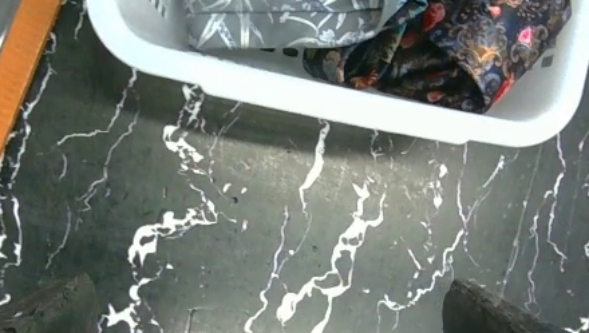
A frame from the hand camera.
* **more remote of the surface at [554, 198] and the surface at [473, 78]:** surface at [554, 198]
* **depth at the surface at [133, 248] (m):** 0.374
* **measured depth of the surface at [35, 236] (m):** 0.362
